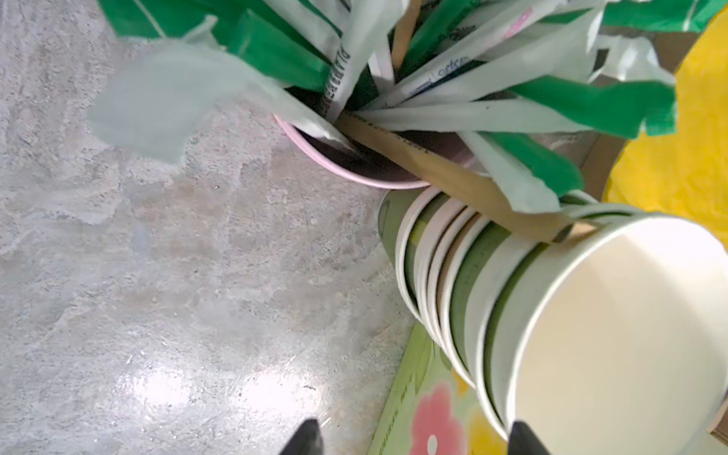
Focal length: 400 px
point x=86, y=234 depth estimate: 29 cm.
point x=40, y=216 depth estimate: 28 cm.
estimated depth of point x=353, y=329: 34 cm.
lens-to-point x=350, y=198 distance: 31 cm.
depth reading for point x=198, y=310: 31 cm.
